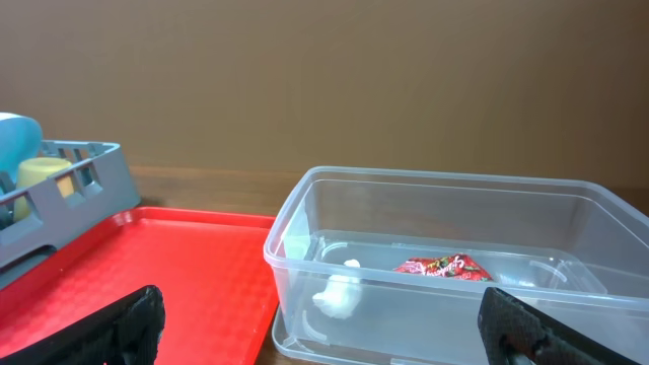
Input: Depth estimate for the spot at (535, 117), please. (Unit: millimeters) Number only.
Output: 510
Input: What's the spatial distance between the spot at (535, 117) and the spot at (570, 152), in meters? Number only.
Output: 0.084
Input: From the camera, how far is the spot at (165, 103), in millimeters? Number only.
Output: 636
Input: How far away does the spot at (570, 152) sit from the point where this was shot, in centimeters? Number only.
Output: 52.1
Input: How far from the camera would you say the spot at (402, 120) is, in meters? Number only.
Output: 0.556
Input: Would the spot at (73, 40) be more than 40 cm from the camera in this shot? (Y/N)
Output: Y
